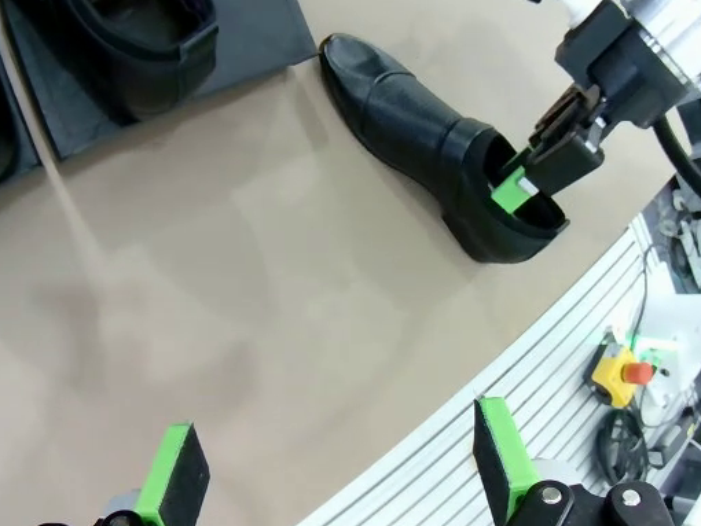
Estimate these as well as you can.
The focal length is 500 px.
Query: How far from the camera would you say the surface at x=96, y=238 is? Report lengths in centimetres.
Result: Approximately 34.7 centimetres.
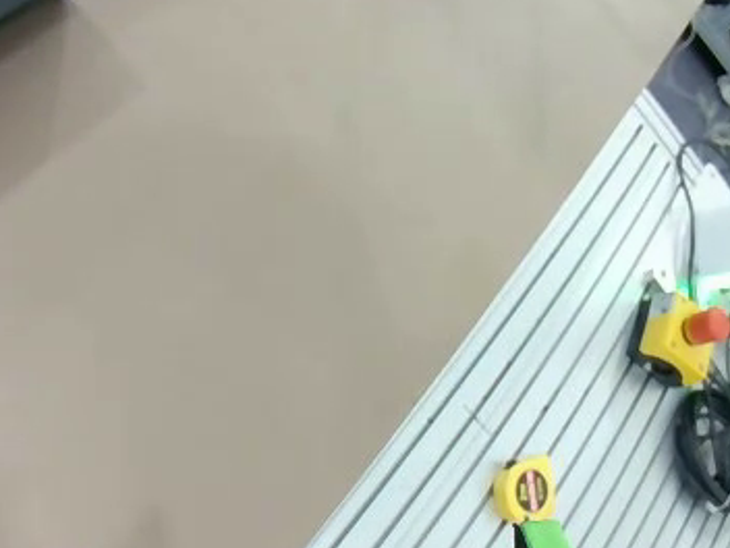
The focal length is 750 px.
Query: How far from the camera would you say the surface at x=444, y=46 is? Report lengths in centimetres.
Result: Approximately 58.3 centimetres.
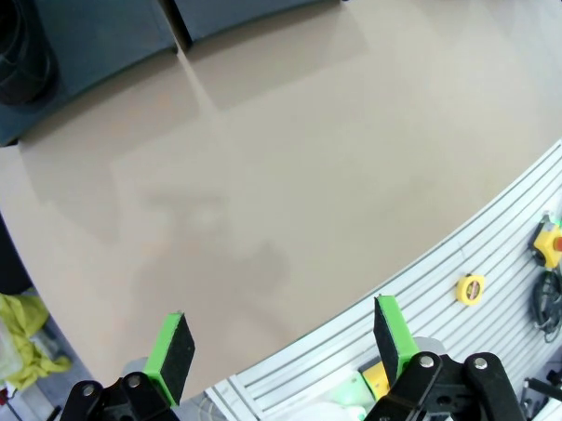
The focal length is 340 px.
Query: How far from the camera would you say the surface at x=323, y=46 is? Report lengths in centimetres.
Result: Approximately 38.6 centimetres.
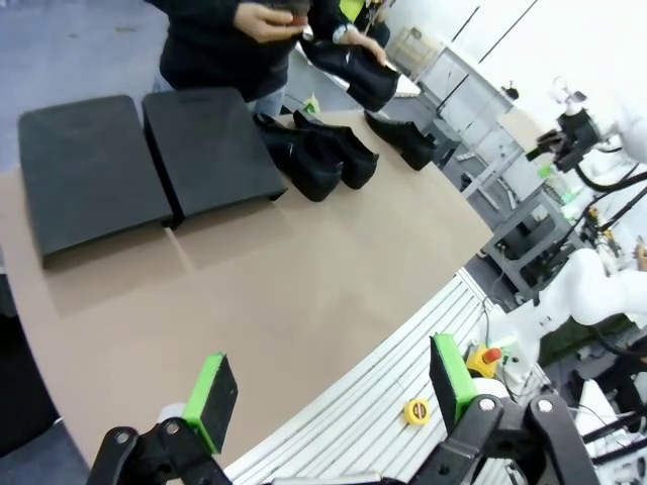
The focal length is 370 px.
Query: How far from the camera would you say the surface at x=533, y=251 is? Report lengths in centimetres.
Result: Approximately 237.6 centimetres.
